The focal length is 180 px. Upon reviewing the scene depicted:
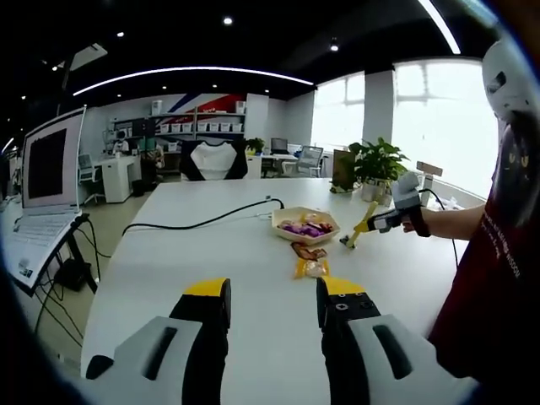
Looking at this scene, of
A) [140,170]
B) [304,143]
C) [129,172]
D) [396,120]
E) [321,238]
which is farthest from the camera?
[304,143]

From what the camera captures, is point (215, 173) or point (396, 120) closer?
point (215, 173)

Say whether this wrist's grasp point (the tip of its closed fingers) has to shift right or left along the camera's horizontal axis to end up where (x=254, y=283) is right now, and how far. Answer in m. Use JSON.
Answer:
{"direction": "left", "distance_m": 0.037}

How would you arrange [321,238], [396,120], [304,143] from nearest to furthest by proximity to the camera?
[321,238] < [396,120] < [304,143]

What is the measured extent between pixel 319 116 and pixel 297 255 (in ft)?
13.542

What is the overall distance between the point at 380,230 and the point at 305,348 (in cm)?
30.5

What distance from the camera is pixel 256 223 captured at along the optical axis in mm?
556

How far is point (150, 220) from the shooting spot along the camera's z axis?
19.07 inches

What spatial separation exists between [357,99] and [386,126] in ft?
3.028

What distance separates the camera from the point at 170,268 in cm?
30.5

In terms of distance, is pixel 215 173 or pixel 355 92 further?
pixel 355 92

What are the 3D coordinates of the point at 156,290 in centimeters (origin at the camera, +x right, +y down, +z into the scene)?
(-21.7, 16.5, 23.9)

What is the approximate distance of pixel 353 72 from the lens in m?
2.466

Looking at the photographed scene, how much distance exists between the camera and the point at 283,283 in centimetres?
31.2

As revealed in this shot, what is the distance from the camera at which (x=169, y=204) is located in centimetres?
63.0

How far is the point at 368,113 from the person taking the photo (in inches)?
96.30

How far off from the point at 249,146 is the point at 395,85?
285.0cm

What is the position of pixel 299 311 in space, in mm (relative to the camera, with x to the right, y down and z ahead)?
(41, 183, 248)

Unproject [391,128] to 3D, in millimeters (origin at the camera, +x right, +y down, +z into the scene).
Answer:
(1753, -1076, 2078)

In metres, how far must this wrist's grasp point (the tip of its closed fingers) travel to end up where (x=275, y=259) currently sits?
0.274

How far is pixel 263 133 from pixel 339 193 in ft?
14.534

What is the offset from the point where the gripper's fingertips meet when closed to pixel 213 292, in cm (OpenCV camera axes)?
(-3.4, 0.4, -3.4)

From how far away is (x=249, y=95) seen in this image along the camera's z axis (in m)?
4.476

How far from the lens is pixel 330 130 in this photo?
351.5 cm

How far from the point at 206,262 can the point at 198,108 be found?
5245mm

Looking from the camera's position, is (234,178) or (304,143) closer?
(234,178)

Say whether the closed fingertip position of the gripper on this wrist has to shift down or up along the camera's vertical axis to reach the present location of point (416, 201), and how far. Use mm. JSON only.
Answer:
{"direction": "up", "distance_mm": 49}
